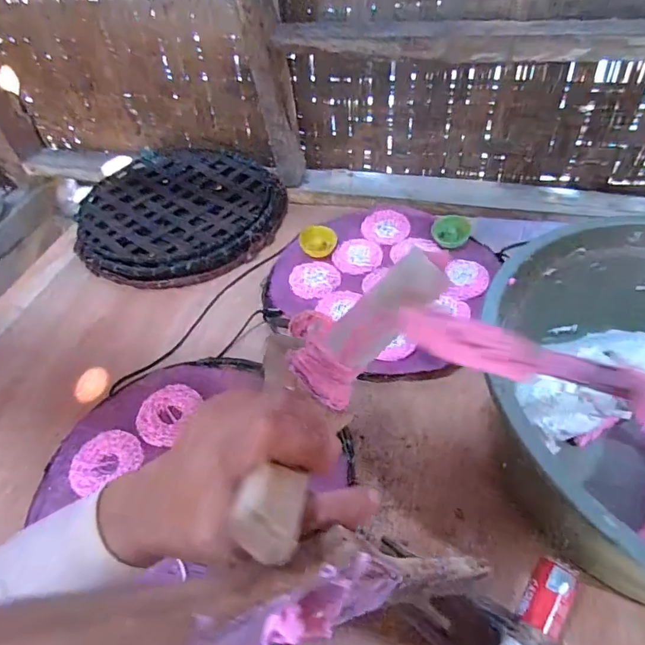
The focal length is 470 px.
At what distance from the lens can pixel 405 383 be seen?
0.612 m

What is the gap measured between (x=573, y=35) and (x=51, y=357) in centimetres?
88.5

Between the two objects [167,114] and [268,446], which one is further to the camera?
[167,114]

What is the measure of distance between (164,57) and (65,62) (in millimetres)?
265

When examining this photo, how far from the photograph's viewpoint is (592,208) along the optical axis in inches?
34.38

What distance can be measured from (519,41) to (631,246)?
36.0cm

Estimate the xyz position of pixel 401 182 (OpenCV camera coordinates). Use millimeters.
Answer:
(168, -300, 996)

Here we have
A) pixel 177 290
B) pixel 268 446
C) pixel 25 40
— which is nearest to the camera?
pixel 268 446

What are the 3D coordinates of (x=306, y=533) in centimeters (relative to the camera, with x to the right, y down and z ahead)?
(-0.7, 8.4, 18.9)

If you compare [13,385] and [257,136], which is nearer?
[13,385]

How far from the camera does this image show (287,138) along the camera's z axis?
3.014ft

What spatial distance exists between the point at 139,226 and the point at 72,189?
22.87 inches

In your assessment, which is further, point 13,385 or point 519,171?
point 519,171

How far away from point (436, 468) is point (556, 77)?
68.2 centimetres

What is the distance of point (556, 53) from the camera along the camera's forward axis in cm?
68.8

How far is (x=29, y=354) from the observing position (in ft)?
2.231

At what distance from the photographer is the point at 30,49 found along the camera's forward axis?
1.037m

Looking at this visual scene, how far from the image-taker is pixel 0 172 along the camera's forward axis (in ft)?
3.884

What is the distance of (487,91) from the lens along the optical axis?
84.6 cm

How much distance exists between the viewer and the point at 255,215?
83.5cm

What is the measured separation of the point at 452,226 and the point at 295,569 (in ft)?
2.234

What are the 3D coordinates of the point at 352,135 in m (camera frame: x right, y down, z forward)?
(0.063, -0.395, 0.983)

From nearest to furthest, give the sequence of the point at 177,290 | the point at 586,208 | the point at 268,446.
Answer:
the point at 268,446, the point at 177,290, the point at 586,208
